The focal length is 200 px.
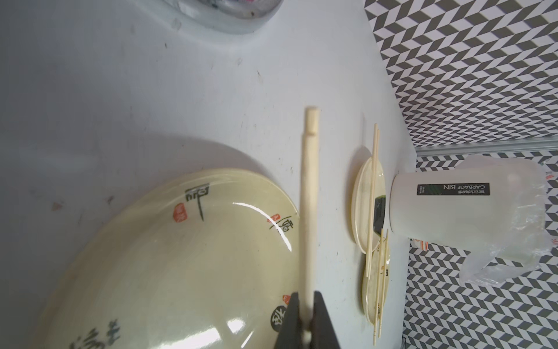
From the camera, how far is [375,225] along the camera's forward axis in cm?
35.9

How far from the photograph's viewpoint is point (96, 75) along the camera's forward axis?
0.088 metres

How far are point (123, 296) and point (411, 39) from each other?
51.1cm

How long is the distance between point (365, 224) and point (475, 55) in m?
0.379

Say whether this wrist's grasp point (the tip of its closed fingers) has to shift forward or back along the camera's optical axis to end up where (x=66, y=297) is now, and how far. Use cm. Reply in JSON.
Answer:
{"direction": "back", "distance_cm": 1.8}

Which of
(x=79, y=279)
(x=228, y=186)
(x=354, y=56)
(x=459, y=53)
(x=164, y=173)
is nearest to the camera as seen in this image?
(x=79, y=279)

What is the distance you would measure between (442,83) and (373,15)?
0.241 meters

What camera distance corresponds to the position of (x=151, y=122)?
10.4cm

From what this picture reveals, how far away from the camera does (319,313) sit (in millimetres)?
76

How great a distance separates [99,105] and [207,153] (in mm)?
52

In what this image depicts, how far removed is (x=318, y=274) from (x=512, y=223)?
0.362 m

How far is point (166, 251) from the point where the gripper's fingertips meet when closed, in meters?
0.075

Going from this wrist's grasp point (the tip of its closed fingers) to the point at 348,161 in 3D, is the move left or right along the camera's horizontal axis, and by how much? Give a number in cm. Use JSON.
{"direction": "right", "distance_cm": 8.3}

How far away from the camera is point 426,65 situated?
1.366 feet

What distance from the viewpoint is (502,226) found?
34.3 centimetres

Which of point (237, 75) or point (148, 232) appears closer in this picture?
point (148, 232)

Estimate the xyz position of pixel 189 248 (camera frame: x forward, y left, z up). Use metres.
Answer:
(0.118, 0.065, -0.034)

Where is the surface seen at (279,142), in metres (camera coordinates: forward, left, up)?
(0.183, 0.016, 0.040)

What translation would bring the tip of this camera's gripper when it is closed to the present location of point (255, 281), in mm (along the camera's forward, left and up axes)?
(65, 34, -22)

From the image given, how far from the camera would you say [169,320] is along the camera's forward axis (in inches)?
4.33

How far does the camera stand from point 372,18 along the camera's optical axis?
34.3cm

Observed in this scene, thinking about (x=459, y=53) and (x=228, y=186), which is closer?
(x=228, y=186)

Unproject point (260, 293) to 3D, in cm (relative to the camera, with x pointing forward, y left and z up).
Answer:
(16.4, 3.1, -8.3)

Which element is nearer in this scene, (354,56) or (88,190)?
(88,190)

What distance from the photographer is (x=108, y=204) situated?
0.092m

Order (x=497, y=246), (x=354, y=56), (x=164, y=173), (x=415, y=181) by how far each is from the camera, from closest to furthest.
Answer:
(x=164, y=173) → (x=354, y=56) → (x=497, y=246) → (x=415, y=181)
